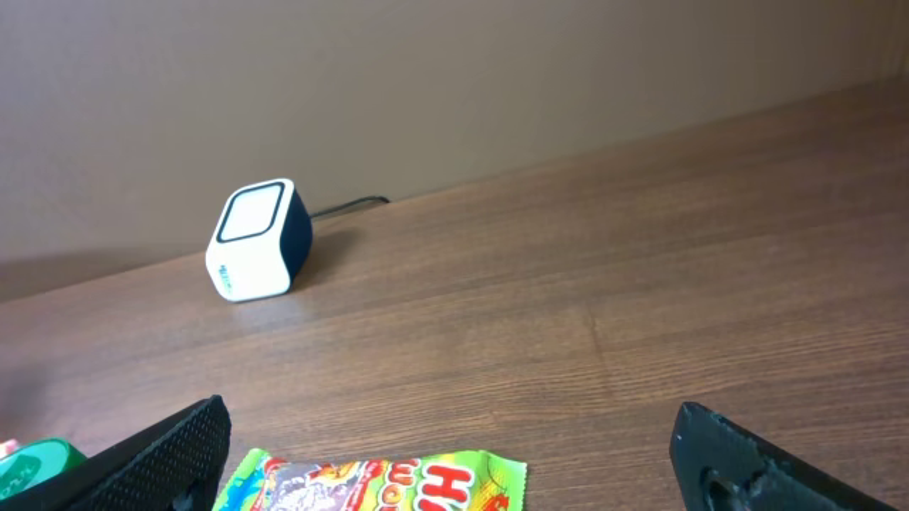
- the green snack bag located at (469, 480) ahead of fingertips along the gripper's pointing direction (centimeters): 9.5
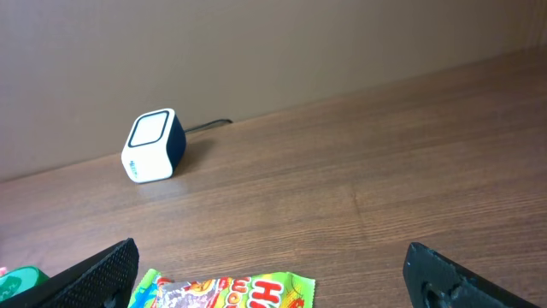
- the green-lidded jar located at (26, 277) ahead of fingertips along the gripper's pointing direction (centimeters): 10.0
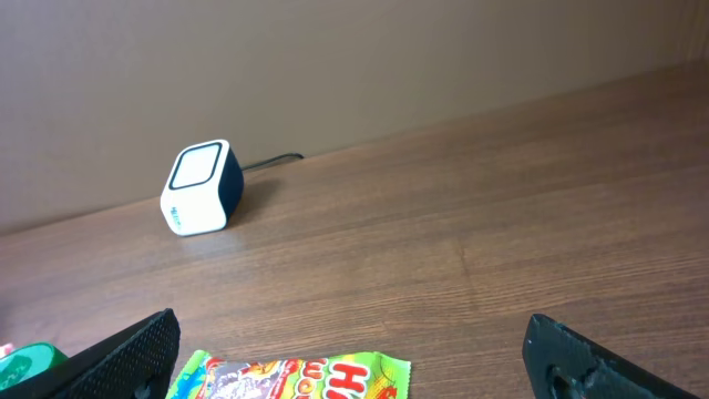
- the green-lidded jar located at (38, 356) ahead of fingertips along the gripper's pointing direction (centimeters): 10.2
